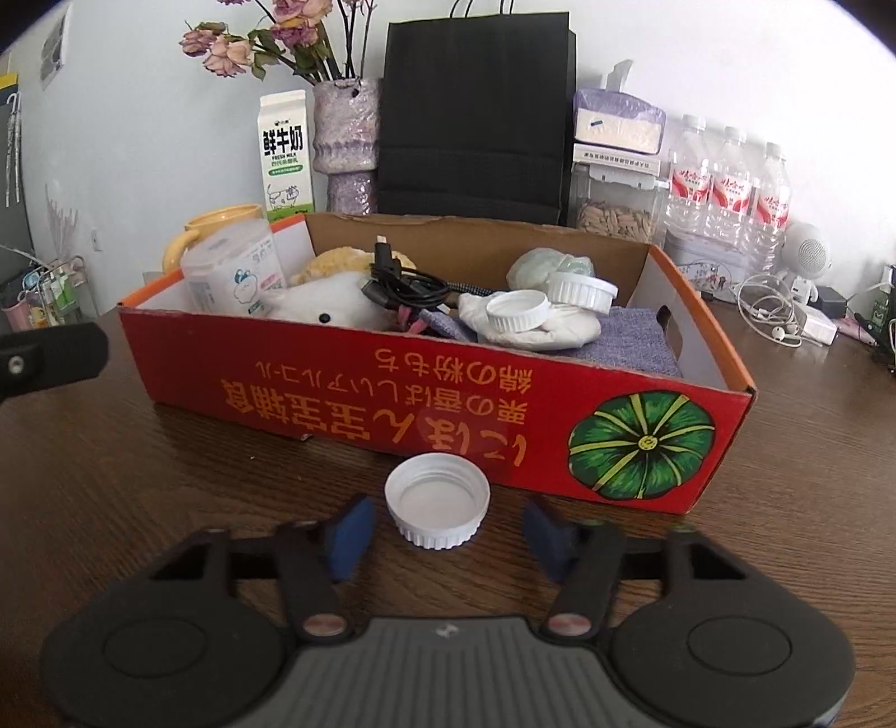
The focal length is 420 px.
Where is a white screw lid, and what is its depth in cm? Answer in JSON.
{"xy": [437, 494], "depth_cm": 16.4}
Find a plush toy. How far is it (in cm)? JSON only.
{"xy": [340, 259], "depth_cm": 27.8}
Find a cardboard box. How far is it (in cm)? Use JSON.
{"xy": [555, 425], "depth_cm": 15.4}
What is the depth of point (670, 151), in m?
0.419
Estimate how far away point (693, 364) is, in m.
0.182
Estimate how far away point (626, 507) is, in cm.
17.2
